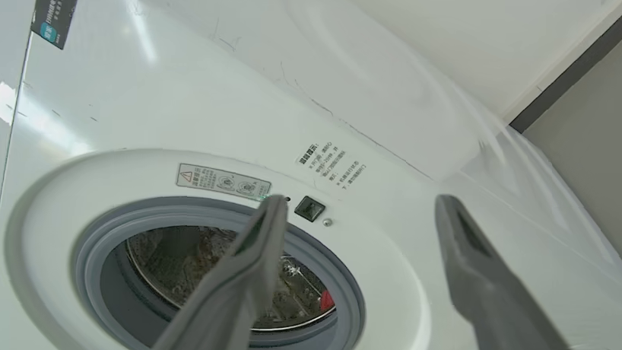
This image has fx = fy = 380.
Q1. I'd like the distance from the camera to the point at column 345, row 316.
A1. It's 428 millimetres away.

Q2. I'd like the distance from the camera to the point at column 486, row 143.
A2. It's 517 millimetres away.

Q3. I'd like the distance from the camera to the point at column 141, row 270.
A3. It's 560 millimetres away.

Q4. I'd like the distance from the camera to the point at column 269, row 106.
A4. It's 278 millimetres away.

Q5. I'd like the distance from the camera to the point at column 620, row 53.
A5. It's 702 millimetres away.

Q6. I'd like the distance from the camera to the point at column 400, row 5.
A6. It's 777 millimetres away.

